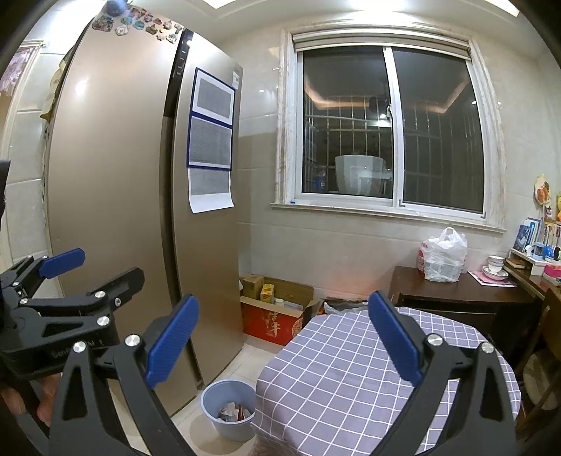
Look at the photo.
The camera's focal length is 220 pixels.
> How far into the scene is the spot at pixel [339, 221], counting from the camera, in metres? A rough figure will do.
Close to 1.31 metres.
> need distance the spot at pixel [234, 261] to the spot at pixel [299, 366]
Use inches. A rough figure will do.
roughly 33 inches
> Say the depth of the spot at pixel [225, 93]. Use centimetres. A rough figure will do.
It's roughly 88 centimetres from the lens.
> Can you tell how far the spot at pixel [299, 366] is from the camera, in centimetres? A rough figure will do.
It's roughly 38 centimetres from the lens.
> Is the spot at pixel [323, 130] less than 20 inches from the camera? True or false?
false
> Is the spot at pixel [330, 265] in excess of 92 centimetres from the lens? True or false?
true
